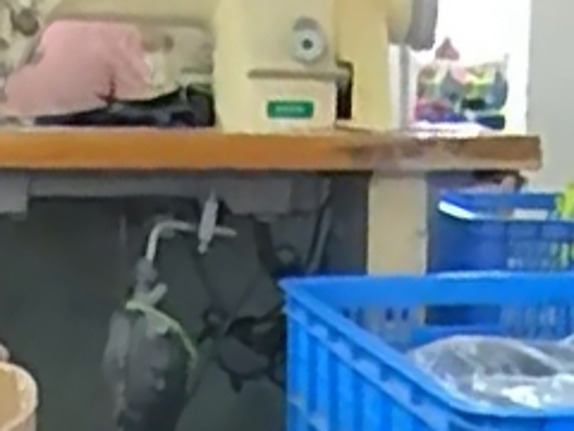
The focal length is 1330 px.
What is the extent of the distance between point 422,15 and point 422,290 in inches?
13.17

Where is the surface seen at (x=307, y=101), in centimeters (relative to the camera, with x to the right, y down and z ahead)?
(2.3, -12.8, 150.0)

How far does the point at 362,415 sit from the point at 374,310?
256mm

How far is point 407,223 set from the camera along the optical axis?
1474mm

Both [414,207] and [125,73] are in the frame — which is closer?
[414,207]

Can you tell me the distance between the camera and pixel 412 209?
1.448m

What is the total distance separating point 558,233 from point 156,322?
700 mm

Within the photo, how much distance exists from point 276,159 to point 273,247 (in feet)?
1.108

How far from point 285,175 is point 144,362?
0.830 ft

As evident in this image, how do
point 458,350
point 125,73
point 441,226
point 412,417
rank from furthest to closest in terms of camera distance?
point 125,73
point 441,226
point 458,350
point 412,417

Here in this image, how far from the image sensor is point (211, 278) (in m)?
1.793

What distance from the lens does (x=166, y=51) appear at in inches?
113.90

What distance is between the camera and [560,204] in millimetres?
2260

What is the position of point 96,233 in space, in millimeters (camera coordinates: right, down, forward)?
(-247, 23, 1728)

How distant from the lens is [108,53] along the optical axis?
253.2 cm

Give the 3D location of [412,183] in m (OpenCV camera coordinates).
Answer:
(0.135, -0.035, 1.446)

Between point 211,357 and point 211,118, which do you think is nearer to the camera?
point 211,118

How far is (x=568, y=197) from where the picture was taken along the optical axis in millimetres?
2271

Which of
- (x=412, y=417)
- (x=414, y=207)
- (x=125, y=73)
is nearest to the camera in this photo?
(x=412, y=417)

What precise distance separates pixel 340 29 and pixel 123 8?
0.254 meters

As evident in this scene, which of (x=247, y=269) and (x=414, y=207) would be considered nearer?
(x=414, y=207)

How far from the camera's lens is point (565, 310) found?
4.852 ft

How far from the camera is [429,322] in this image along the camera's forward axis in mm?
1492
